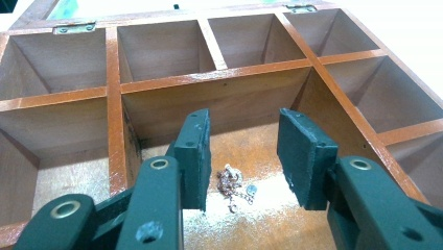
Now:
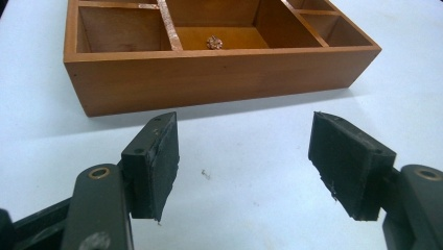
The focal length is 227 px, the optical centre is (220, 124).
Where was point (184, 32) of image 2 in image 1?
hidden
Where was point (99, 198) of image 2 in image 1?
on the gripper
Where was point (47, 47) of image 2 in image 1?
out of view
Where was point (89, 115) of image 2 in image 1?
out of view
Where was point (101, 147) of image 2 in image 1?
out of view
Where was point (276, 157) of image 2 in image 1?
out of view
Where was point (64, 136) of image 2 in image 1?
out of view
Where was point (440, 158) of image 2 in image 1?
out of view
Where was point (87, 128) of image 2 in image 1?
out of view
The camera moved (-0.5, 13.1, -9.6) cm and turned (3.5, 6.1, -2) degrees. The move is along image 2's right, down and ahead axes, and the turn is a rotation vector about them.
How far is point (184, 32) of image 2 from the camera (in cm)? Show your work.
Match in image 1: hidden, so can't triangulate
Depth by eye ~ 24.8 cm
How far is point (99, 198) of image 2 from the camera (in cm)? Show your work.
Match in image 1: it moves with the camera, so can't triangulate
Depth by eye ~ 5.7 cm
